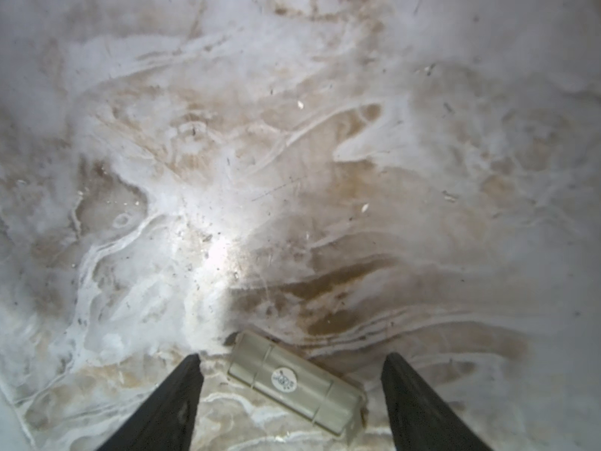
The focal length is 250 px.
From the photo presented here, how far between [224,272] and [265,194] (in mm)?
35

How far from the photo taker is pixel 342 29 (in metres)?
0.081

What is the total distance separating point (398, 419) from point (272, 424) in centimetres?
5.9

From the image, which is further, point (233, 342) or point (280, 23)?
point (233, 342)

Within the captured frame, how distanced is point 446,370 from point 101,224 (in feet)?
0.493

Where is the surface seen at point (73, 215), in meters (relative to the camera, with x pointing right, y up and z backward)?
(-0.098, 0.004, -0.107)

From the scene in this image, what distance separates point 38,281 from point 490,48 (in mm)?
199

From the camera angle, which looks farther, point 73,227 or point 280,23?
point 73,227

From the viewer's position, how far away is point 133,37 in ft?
0.294

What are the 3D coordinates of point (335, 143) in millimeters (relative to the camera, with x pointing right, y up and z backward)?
(12, 27, -88)

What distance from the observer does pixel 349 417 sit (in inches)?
4.24

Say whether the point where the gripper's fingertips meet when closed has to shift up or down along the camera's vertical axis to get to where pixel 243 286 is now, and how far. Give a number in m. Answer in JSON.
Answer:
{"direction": "up", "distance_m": 0.026}

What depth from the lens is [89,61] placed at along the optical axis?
93 millimetres

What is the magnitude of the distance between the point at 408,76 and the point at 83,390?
193mm

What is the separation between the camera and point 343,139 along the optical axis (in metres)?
0.087

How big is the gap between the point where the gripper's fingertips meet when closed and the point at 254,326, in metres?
0.021

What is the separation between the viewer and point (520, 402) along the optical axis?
0.097m

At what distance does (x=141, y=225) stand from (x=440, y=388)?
134 millimetres

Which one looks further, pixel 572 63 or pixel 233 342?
pixel 233 342

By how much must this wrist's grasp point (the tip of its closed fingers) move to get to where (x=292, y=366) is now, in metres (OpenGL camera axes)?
(0.000, -0.006, -0.012)

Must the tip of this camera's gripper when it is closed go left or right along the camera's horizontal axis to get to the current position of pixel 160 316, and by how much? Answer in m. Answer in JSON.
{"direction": "left", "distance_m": 0.058}

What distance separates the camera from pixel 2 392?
0.437ft

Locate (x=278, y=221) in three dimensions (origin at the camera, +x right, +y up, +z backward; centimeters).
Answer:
(-0.9, 0.1, -9.6)

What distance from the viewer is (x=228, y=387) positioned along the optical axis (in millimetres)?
113

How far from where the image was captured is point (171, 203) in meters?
0.100
